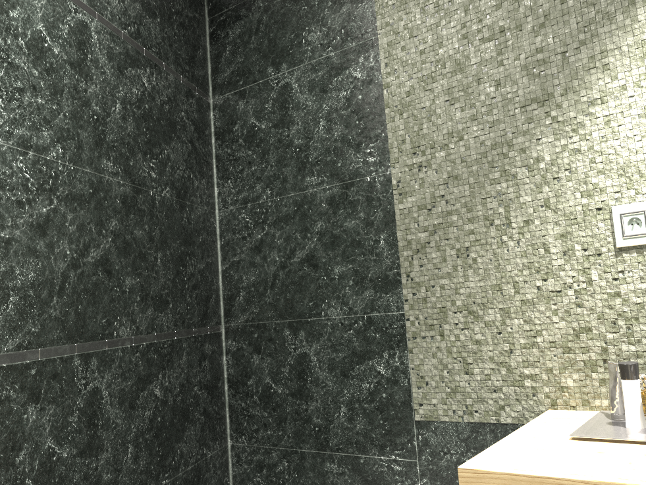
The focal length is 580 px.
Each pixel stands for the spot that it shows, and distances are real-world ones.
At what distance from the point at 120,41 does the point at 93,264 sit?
0.86m

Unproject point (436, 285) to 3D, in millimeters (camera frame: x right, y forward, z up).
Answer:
(419, 2087, -159)

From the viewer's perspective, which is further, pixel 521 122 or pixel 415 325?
pixel 415 325

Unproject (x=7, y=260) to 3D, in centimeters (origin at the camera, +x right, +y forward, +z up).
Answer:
(-81, 163, -5)

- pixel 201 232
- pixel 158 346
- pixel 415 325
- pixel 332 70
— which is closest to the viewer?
pixel 415 325

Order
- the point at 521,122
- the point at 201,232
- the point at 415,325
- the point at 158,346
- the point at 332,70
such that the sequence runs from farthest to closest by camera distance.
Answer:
1. the point at 201,232
2. the point at 332,70
3. the point at 158,346
4. the point at 415,325
5. the point at 521,122

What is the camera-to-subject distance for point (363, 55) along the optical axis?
2352 millimetres

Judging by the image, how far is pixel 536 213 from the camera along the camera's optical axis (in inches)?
72.7

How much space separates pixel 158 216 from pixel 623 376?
178 centimetres

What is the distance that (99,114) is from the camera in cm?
208

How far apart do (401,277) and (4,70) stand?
1391 millimetres

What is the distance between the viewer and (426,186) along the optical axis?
2.13m

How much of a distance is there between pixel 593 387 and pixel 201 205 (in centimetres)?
185

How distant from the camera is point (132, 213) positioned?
87.0 inches

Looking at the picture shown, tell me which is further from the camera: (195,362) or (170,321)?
(195,362)

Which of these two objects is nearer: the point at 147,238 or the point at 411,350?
the point at 411,350

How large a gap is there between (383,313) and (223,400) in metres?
0.99

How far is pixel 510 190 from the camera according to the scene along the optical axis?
1.91 meters

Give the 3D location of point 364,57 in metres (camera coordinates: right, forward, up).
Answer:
(0.17, 2.35, 0.76)

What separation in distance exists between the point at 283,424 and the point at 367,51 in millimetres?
1626

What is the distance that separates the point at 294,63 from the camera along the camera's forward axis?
2.61 metres

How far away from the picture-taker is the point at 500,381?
1.91m

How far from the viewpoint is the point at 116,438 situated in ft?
6.54
